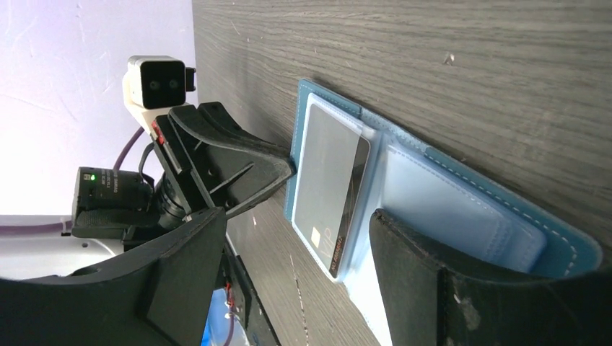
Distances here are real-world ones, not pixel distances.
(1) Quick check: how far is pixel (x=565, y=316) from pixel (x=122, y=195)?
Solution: 315mm.
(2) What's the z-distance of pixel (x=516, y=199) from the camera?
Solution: 93mm.
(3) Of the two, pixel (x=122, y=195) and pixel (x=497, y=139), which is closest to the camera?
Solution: Pixel (x=497, y=139).
